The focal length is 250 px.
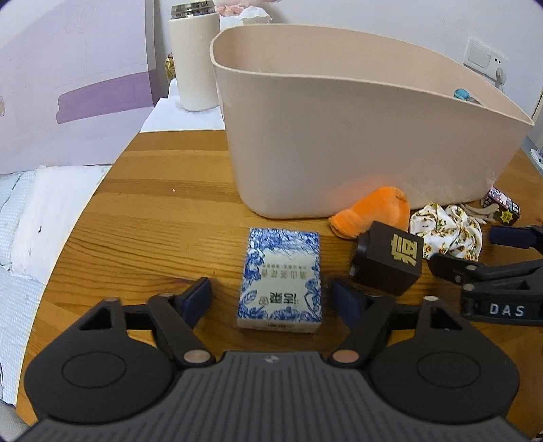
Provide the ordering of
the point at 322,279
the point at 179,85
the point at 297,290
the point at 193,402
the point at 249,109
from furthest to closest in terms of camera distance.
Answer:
1. the point at 179,85
2. the point at 322,279
3. the point at 297,290
4. the point at 249,109
5. the point at 193,402

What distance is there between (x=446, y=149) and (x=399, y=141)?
43 mm

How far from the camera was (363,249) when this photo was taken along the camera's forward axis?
0.15 metres

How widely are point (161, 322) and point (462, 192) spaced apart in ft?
0.81

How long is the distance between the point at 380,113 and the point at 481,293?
4.22 inches

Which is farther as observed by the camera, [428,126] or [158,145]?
[158,145]

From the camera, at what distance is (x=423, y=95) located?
0.332 ft

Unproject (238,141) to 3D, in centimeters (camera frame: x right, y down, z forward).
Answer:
(-1.9, -4.6, 13.9)

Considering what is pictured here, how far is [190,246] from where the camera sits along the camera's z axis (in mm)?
183

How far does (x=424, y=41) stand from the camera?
41.8cm

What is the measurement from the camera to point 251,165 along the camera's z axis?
14.9 cm

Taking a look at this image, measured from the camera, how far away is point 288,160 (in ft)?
0.46

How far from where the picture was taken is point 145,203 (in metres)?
0.21

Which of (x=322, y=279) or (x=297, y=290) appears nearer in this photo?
(x=297, y=290)

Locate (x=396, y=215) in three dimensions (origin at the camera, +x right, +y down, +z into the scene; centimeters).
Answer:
(8.4, -0.4, 15.8)

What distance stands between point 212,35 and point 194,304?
29.6 cm

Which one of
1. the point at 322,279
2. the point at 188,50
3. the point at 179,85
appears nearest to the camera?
the point at 322,279

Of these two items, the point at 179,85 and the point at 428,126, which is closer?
the point at 428,126

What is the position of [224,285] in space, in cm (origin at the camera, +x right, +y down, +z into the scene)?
(-3.2, 4.3, 16.5)

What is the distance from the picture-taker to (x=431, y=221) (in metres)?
0.18

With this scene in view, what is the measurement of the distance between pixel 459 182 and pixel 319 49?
0.702ft

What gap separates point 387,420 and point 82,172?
0.87 meters

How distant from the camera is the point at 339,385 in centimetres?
4.9
